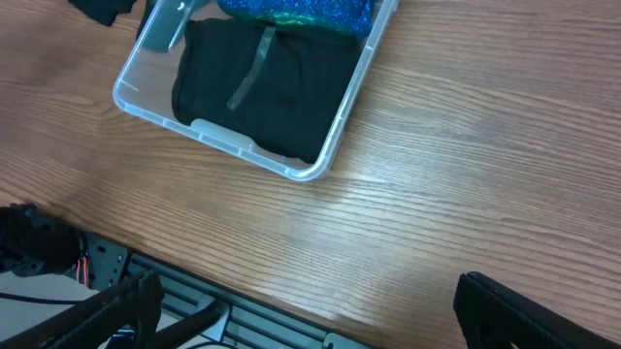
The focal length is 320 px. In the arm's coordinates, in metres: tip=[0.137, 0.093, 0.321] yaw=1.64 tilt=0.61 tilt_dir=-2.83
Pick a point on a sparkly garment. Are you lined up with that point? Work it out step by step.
Sparkly garment: pixel (343, 15)
Spot straight below the gripper: (350, 240)
Offset right in the image ≈ -0.001 m
Offset up in the image ≈ 0.275 m
Image right, in the arm's axes = (cos(yaw), sin(yaw)) = (cos(1.64), sin(1.64)) = (-0.069, 0.998)
Image up, in the arm's axes = (-sin(yaw), cos(yaw)) = (-0.998, -0.069)
Move = offset right × image right + offset up × image up = -0.001 × (-0.069, 0.998) + 0.275 × (-0.998, -0.069) = (-0.274, -0.020) m
Target = tip + move = (0.137, 0.093) + (-0.274, -0.020) = (-0.137, 0.073) m
Distance to move = √((-0.274)² + (-0.020)²) = 0.275 m
Lined up (within 0.02 m)? 0.275 ≥ 0.02, so no
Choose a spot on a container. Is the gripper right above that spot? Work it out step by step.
Container: pixel (143, 86)
Spot straight below the gripper: (350, 240)
Offset right in the image ≈ -0.255 m
Offset up in the image ≈ 0.191 m
Image right, in the arm's axes = (cos(yaw), sin(yaw)) = (cos(1.64), sin(1.64)) = (-0.069, 0.998)
Image up, in the arm's axes = (-sin(yaw), cos(yaw)) = (-0.998, -0.069)
Move = offset right × image right + offset up × image up = -0.255 × (-0.069, 0.998) + 0.191 × (-0.998, -0.069) = (-0.173, -0.268) m
Target = tip + move = (0.137, 0.093) + (-0.173, -0.268) = (-0.036, -0.175) m
Distance to move = √((-0.173)² + (-0.268)²) = 0.319 m
Lined up (within 0.02 m)? 0.319 ≥ 0.02, so no
